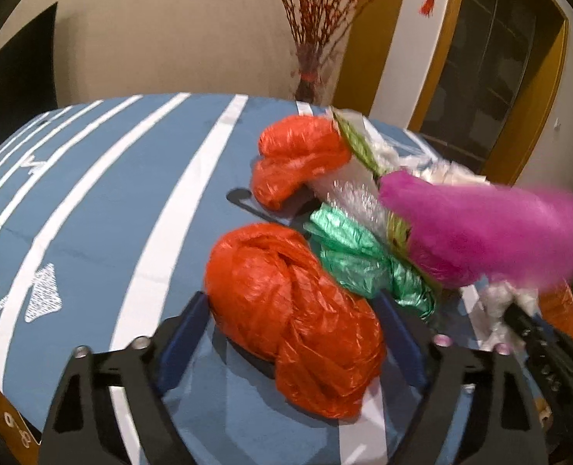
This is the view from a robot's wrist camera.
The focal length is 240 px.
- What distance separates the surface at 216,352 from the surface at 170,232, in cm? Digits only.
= 9.7
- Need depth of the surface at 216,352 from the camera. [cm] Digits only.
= 11.4
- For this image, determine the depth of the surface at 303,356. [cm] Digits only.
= 8.5
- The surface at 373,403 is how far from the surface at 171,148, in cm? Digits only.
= 30.9
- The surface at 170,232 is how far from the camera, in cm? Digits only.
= 16.6
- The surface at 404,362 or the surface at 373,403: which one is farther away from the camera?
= surface at 373,403
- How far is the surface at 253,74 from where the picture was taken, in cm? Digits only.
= 74.4
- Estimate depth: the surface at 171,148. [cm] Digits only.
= 25.0
